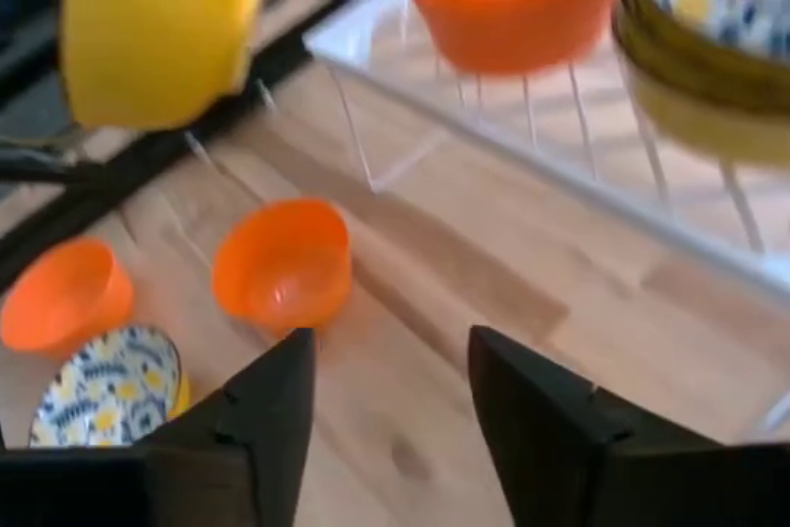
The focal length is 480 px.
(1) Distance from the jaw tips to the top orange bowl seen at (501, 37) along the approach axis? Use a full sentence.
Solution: The forward distance from the fingertips along the approach axis to the top orange bowl seen at (501, 37) is 16.3 cm.
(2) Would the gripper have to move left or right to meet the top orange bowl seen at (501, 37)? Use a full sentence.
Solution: In the photo, the top orange bowl seen at (501, 37) is found to the right of the gripper.
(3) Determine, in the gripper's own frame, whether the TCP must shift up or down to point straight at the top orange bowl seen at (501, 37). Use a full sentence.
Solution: To aim directly at the top orange bowl seen at (501, 37), the end effector must shift, in its own frame, up.
